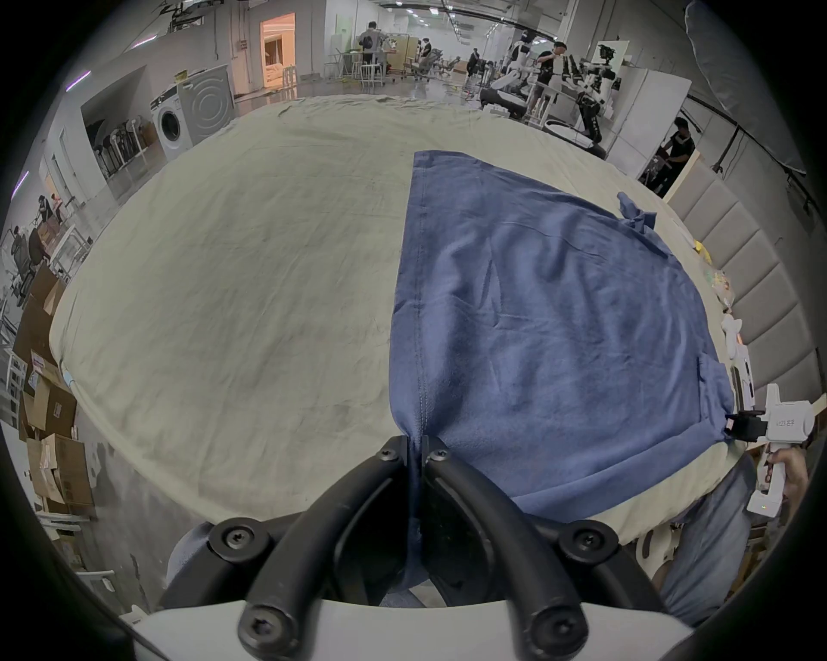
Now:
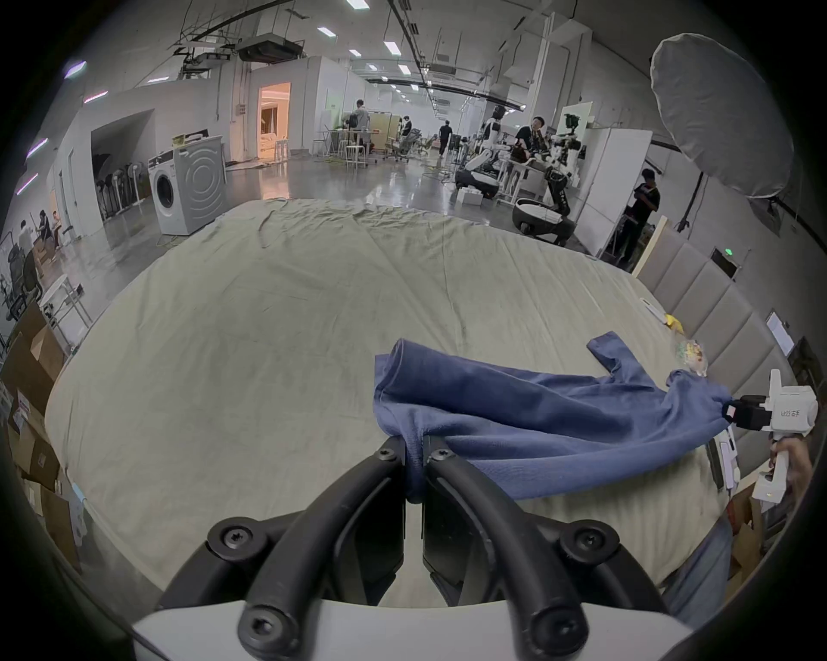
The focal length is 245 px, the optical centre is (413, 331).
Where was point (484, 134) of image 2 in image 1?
[512, 56]
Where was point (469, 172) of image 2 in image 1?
[495, 91]
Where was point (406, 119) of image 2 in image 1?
[425, 41]
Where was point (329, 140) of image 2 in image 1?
[341, 62]
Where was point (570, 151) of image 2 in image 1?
[604, 80]
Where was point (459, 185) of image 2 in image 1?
[484, 102]
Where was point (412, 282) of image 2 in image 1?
[440, 139]
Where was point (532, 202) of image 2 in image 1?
[561, 124]
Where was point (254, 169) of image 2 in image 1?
[262, 97]
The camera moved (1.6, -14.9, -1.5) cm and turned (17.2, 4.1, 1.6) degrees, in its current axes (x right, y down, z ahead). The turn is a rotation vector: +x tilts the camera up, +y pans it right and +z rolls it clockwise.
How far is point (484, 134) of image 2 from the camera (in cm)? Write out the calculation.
In image 1: (512, 56)
Lens distortion: too large to triangulate
Estimated depth ≈ 283.1 cm
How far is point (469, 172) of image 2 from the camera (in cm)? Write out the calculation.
In image 1: (495, 91)
Lens distortion: too large to triangulate
Estimated depth ≈ 319.3 cm
